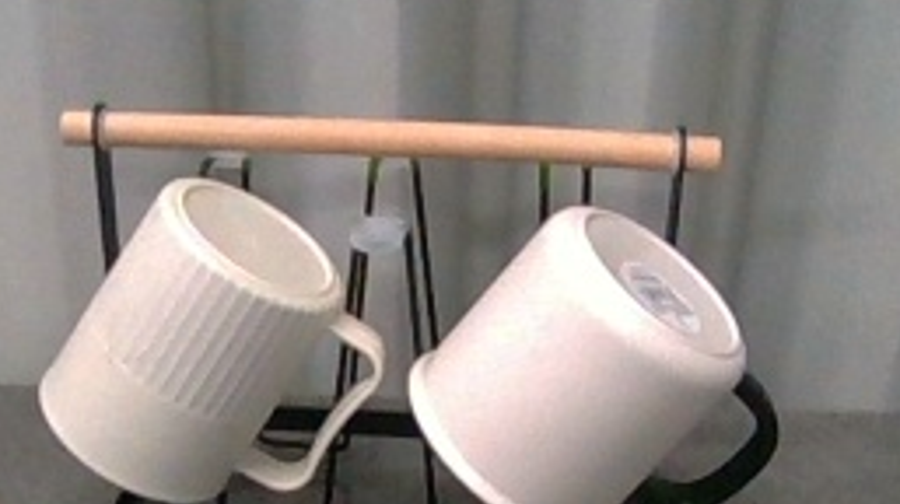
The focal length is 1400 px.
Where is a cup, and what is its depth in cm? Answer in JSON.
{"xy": [183, 358], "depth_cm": 49.0}
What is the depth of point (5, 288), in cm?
69.9
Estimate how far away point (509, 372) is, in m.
0.480
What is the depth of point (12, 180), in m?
0.664
